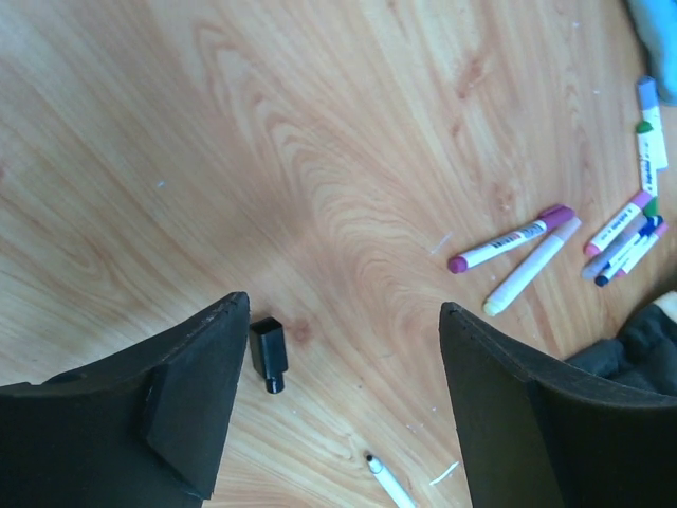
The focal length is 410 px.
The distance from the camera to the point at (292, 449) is 219 mm.
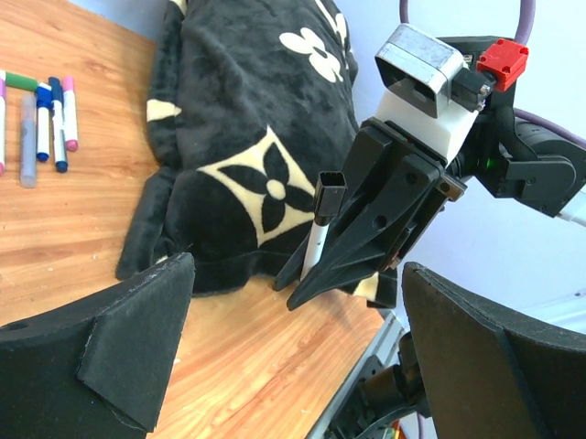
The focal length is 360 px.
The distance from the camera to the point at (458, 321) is 97 mm.
